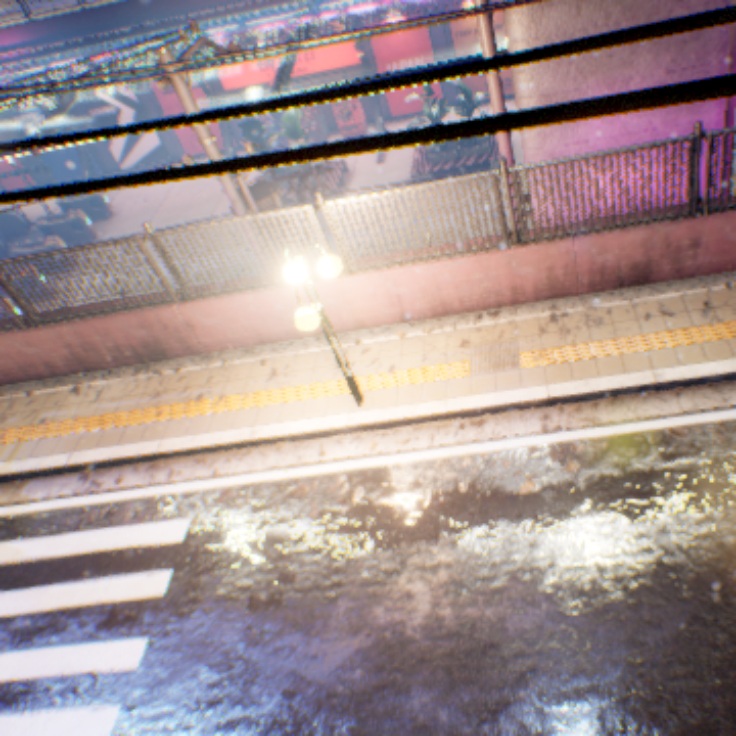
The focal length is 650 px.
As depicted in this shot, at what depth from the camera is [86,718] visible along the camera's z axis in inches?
291

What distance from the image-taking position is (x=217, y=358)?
36.1ft

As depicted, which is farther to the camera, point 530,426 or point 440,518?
point 530,426

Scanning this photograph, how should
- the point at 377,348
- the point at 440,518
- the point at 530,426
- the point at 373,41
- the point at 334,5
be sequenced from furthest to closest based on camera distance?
1. the point at 373,41
2. the point at 334,5
3. the point at 377,348
4. the point at 530,426
5. the point at 440,518

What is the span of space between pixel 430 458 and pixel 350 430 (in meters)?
1.26

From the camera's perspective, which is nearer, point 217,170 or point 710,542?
point 217,170

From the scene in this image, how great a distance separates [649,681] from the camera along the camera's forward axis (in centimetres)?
567

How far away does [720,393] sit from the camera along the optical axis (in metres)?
7.62

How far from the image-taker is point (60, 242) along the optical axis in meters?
28.5

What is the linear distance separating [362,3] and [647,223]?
17416mm

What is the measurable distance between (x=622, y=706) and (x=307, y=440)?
206 inches

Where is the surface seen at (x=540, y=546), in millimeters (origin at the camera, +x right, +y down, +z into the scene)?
(1935, 1976, 7003)

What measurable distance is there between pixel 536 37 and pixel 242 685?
8667mm

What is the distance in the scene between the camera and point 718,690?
5407 millimetres

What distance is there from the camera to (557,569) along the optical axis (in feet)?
22.1

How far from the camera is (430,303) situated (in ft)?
32.4

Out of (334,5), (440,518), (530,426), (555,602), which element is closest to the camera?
(555,602)

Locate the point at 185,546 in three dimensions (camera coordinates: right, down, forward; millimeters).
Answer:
(-2171, 2220, 8664)

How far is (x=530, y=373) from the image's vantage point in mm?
8651

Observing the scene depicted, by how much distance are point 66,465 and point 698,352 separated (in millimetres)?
8919

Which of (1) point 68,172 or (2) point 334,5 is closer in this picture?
(2) point 334,5

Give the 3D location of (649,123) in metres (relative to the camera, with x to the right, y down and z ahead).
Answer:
(4.20, -3.64, 9.13)

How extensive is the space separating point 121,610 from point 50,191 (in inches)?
275
